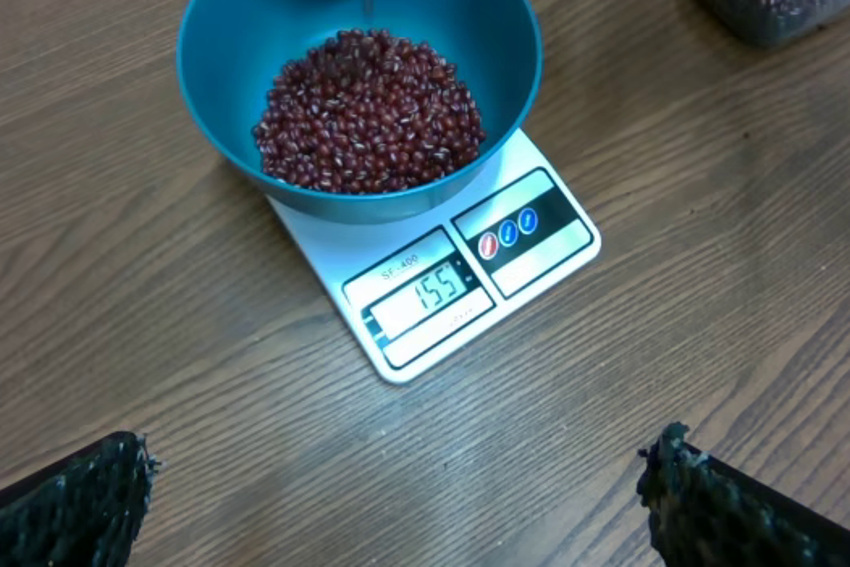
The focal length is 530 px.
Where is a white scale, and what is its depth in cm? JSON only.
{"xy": [429, 275], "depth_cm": 29.1}
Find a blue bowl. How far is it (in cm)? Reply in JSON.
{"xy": [252, 26], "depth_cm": 28.0}
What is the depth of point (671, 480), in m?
0.09
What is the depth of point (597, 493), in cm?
27.3
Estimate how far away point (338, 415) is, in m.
0.28
